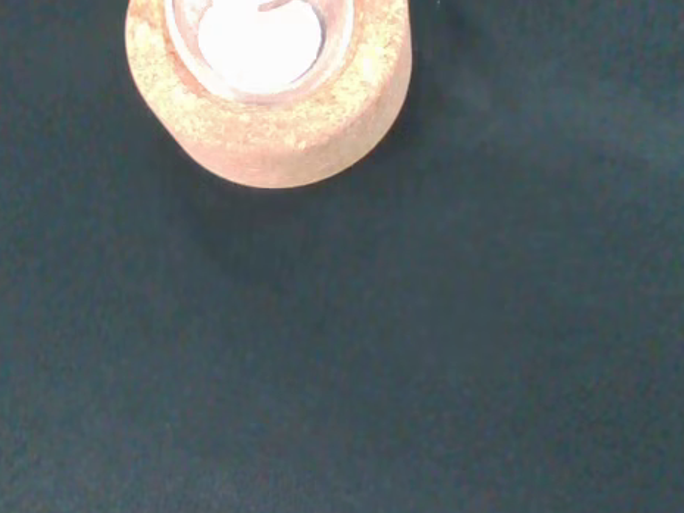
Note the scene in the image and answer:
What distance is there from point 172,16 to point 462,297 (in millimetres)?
110

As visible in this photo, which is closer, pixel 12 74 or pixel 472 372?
pixel 472 372

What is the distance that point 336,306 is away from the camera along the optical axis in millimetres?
255

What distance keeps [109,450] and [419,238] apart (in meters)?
0.106

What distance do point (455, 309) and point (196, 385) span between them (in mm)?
76

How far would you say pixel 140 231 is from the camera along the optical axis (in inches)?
10.50

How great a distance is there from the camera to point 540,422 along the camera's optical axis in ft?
0.795

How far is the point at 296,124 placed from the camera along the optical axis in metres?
0.238

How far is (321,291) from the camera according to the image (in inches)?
10.10

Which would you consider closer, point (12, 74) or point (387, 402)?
point (387, 402)

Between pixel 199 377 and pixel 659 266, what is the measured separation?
131 millimetres

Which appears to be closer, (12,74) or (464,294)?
(464,294)

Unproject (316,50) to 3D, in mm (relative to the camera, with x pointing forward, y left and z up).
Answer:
(236, 7, 54)

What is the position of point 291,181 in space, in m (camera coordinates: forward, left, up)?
(0.259, 0.014, 0.022)

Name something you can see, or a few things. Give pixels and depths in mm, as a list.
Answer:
- small round-bottom flask (261,16): 229 mm

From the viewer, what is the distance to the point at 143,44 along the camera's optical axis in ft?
0.805

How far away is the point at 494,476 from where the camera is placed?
240mm

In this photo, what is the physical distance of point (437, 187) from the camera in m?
0.260
